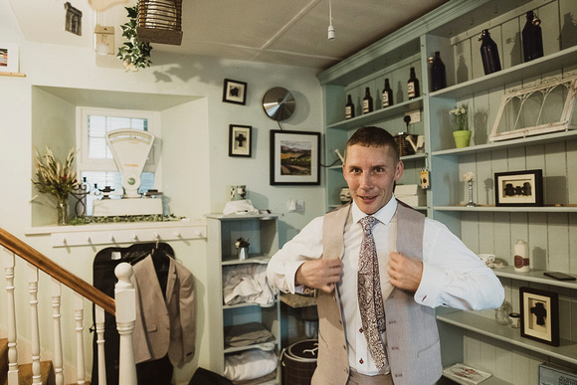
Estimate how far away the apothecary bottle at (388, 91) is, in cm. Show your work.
Endpoints: (386, 77), (386, 107)
True size ~ 24.8 cm
Size in the image = 107 - 77 = 30 px
Focal length ~ 380 px
Depth = focal length * true size / size in the image = 380 * 24.8 / 30 = 314.1 cm
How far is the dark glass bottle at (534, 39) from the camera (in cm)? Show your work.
Endpoints: (529, 10), (533, 59)
True size ~ 27.5 cm
Size in the image = sqrt((533 - 529)**2 + (59 - 10)**2) = 49 px
Depth = focal length * true size / size in the image = 380 * 27.5 / 49 = 213.3 cm
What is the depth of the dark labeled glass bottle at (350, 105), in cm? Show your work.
Endpoints: (349, 94), (350, 118)
True size ~ 24.0 cm
Size in the image = sqrt((350 - 349)**2 + (118 - 94)**2) = 24 px
Depth = focal length * true size / size in the image = 380 * 24.0 / 24 = 380.0 cm
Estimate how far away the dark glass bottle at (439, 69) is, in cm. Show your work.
Endpoints: (437, 51), (439, 90)
True size ~ 27.4 cm
Size in the image = sqrt((439 - 437)**2 + (90 - 51)**2) = 39 px
Depth = focal length * true size / size in the image = 380 * 27.4 / 39 = 267.0 cm
